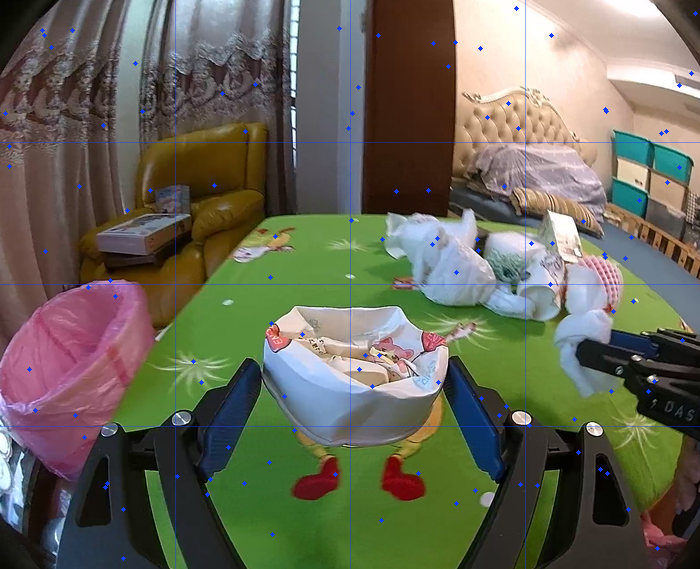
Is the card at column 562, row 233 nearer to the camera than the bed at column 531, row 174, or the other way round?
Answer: The card.
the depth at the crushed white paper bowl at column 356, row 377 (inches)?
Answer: About 3.8 inches.
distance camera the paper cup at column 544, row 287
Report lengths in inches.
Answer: About 8.6 inches.
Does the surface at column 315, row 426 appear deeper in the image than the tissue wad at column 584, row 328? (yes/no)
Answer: No.
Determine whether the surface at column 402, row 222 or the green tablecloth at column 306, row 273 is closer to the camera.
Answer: The green tablecloth at column 306, row 273.
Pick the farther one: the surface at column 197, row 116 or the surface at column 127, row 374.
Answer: The surface at column 197, row 116.
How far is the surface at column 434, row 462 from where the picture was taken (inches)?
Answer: About 5.3 inches.
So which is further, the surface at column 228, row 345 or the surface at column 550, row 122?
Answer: The surface at column 550, row 122.
